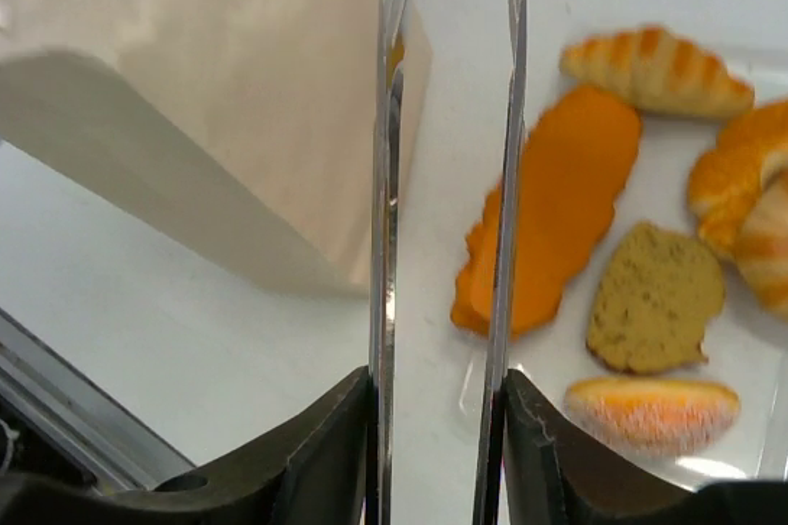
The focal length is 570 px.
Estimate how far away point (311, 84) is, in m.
0.321
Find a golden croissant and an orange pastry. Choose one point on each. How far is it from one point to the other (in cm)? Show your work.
Golden croissant: pixel (655, 71), depth: about 43.1 cm
Orange pastry: pixel (655, 418), depth: about 36.2 cm
Difference in the image plane: about 25.5 cm
Depth difference = 43.1 - 36.2 = 6.9 cm
Straight-line distance = sqrt(difference in the image plane^2 + depth difference^2) = sqrt(25.5^2 + 6.9^2) = 26.4 cm
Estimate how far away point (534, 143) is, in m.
0.445
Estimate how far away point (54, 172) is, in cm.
61.4
